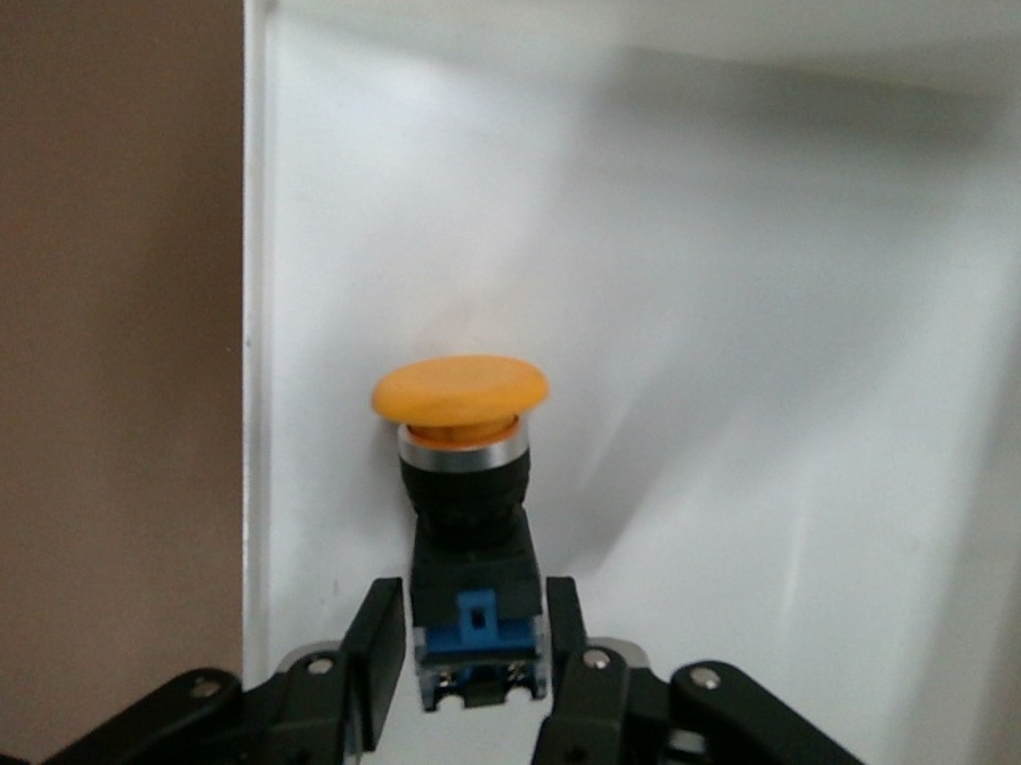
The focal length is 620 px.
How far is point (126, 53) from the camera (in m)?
0.16
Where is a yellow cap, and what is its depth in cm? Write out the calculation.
Pixel: (452, 399)
Edge pixels: (372, 400), (541, 400)
Size in the image = 541 - 372 = 169 px
Physical size: about 3.5 cm
Distance = focal length * physical size / size in the image = 620 * 3.5 / 169 = 12.8 cm
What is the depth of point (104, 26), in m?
0.16
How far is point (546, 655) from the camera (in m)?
0.13
